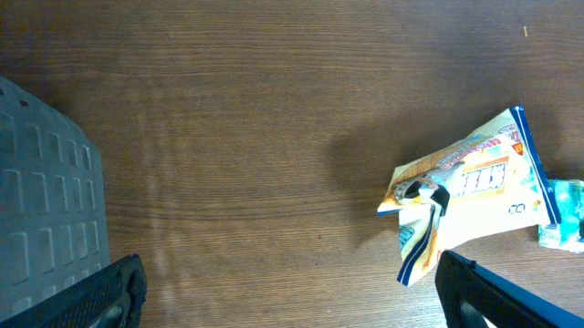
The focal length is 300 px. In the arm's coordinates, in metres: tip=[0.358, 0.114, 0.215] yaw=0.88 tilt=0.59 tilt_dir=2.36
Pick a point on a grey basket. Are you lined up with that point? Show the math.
Grey basket: pixel (53, 229)
Spot straight below the gripper: (278, 223)
Error right in the image ≈ -0.165 m
Error up in the image ≈ 0.001 m
Image right, in the arm's axes = (cos(yaw), sin(yaw)) = (cos(0.88), sin(0.88)) = (0.637, 0.771)
Image up, in the arm's axes = (-sin(yaw), cos(yaw)) = (-0.771, 0.637)
Move = error right × image right + error up × image up = -0.165 × (0.637, 0.771) + 0.001 × (-0.771, 0.637) = (-0.106, -0.127) m
New position = tip + move = (0.358, 0.114) + (-0.106, -0.127) = (0.252, -0.013) m
Distance to move = √((-0.106)² + (-0.127)²) = 0.165 m
Lined up (within 0.02 m)? 0.165 ≥ 0.02, so no
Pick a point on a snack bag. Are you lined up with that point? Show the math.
Snack bag: pixel (471, 192)
Spot straight below the gripper: (278, 223)
Error right in the image ≈ 0.194 m
Error up in the image ≈ 0.034 m
Image right, in the arm's axes = (cos(yaw), sin(yaw)) = (cos(0.88), sin(0.88)) = (0.637, 0.771)
Image up, in the arm's axes = (-sin(yaw), cos(yaw)) = (-0.771, 0.637)
Move = error right × image right + error up × image up = 0.194 × (0.637, 0.771) + 0.034 × (-0.771, 0.637) = (0.097, 0.171) m
New position = tip + move = (0.358, 0.114) + (0.097, 0.171) = (0.455, 0.285) m
Distance to move = √(0.097² + 0.171²) = 0.197 m
Lined up (within 0.02 m)? 0.197 ≥ 0.02, so no
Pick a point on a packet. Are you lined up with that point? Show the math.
Packet: pixel (560, 236)
Spot straight below the gripper: (278, 223)
Error right in the image ≈ 0.312 m
Error up in the image ≈ -0.012 m
Image right, in the arm's axes = (cos(yaw), sin(yaw)) = (cos(0.88), sin(0.88)) = (0.637, 0.771)
Image up, in the arm's axes = (-sin(yaw), cos(yaw)) = (-0.771, 0.637)
Move = error right × image right + error up × image up = 0.312 × (0.637, 0.771) + (-0.012) × (-0.771, 0.637) = (0.208, 0.233) m
New position = tip + move = (0.358, 0.114) + (0.208, 0.233) = (0.566, 0.347) m
Distance to move = √(0.208² + 0.233²) = 0.312 m
Lined up (within 0.02 m)? 0.312 ≥ 0.02, so no
